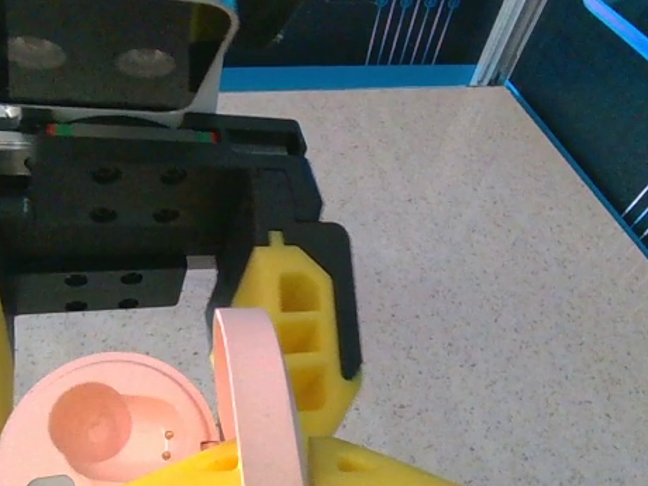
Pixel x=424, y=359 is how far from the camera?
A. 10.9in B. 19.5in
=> B.
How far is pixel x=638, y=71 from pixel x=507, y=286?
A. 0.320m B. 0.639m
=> A.
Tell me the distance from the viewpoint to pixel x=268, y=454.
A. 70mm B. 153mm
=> A.
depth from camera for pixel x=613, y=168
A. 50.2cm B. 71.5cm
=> B.
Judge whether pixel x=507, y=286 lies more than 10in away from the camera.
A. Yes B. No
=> A.
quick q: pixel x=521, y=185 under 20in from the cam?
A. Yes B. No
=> B.
